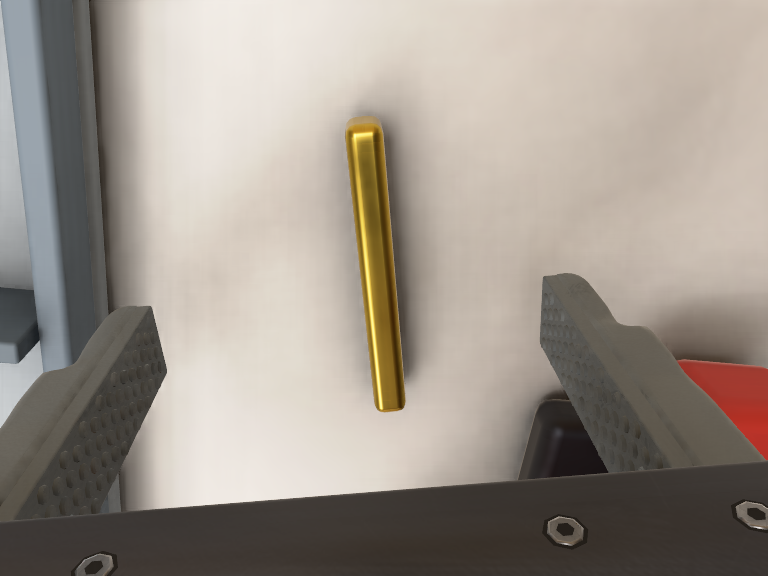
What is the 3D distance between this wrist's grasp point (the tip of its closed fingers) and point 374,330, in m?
0.024

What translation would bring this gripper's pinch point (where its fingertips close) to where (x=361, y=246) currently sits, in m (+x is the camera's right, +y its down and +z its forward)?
(0.002, -0.021, 0.012)

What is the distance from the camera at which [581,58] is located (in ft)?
0.564

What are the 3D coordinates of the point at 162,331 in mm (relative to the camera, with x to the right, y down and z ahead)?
(-70, 14, 201)

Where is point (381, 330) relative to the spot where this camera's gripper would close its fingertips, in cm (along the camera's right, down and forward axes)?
(0.8, 0.3, 2.3)

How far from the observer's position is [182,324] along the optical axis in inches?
7.88

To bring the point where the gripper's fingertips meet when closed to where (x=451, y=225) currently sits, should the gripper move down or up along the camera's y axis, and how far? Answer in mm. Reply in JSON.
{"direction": "up", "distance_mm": 28}

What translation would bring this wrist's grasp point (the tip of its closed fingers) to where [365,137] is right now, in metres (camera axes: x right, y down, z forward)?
(0.004, -0.048, -0.001)

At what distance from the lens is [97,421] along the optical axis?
0.400 ft

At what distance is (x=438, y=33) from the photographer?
0.168 m

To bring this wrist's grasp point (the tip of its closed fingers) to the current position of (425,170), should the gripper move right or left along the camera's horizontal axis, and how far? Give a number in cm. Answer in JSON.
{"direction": "right", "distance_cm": 2.0}

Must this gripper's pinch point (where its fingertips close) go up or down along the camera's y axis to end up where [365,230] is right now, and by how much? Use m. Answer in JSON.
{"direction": "up", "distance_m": 0.025}

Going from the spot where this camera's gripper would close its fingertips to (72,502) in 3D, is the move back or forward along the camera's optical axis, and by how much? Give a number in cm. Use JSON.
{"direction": "back", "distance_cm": 5.2}

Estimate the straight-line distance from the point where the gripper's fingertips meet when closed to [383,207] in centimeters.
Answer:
3.3

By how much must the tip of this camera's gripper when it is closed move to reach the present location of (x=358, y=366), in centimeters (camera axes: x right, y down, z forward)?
(0.0, 1.7, 4.6)

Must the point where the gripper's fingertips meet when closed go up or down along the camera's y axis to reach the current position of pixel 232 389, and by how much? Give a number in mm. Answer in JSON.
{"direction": "down", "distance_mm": 24}

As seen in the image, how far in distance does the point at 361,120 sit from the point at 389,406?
0.284ft

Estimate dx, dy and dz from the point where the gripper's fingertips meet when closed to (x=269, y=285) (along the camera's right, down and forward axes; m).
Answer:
(-0.027, -0.010, 0.033)

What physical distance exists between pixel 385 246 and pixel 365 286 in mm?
13
